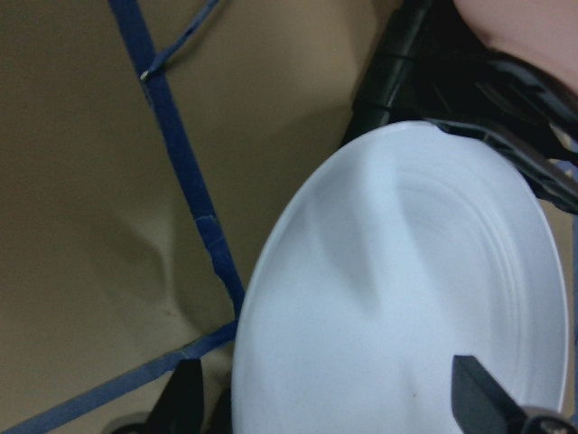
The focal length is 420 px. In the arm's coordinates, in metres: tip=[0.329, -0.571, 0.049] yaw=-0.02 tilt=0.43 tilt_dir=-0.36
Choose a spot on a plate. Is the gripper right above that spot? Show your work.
Plate: pixel (410, 257)
Spot straight below the gripper: (307, 350)
Gap right in the picture ≈ 0.062 m
Gap up in the picture ≈ 0.026 m
Picture right, in the arm's axes = (cos(yaw), sin(yaw)) = (cos(-0.02), sin(-0.02)) = (1.000, -0.020)
Picture up, in the arm's axes = (-sin(yaw), cos(yaw)) = (0.020, 1.000)
Move = gap right · picture right + gap up · picture up = 0.062 · (1.000, -0.020) + 0.026 · (0.020, 1.000) = (0.063, 0.025) m
New position = tip + move = (0.329, -0.571) + (0.063, 0.025) = (0.392, -0.546) m
Distance to move = √(0.063² + 0.025²) = 0.068 m
Lined up (within 0.02 m)? 0.068 ≥ 0.02, so no
